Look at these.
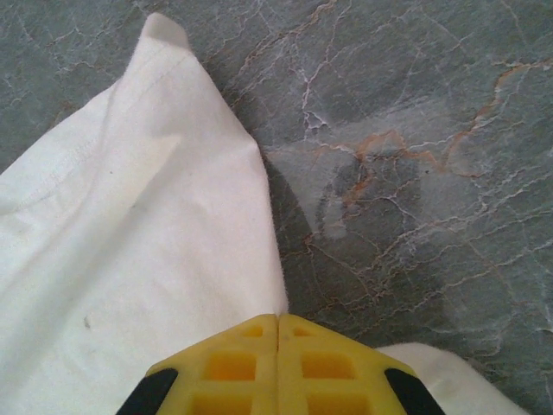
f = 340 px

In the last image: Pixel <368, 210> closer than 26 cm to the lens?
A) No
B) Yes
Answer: B)
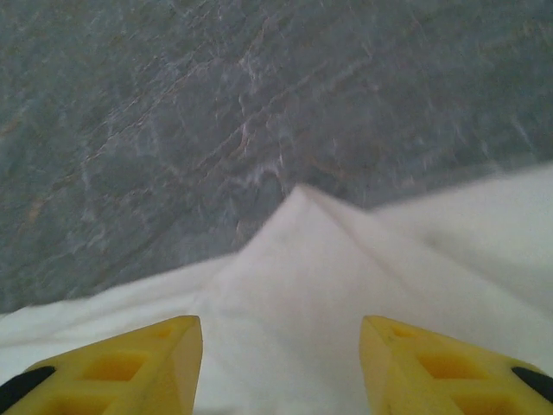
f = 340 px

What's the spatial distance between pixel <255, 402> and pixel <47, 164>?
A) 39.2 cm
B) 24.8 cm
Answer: B)
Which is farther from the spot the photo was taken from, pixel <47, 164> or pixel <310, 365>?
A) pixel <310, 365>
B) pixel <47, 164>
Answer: B)
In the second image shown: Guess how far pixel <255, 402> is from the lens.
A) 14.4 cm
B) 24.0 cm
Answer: A)
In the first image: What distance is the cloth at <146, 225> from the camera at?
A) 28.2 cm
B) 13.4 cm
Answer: B)
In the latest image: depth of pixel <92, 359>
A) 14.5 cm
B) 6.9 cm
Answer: B)
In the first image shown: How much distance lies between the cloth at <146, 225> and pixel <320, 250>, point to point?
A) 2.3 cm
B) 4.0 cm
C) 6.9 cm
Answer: C)
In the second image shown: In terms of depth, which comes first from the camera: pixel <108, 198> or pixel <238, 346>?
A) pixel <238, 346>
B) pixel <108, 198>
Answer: A)
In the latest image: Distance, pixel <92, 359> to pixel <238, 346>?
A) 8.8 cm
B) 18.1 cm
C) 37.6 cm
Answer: A)
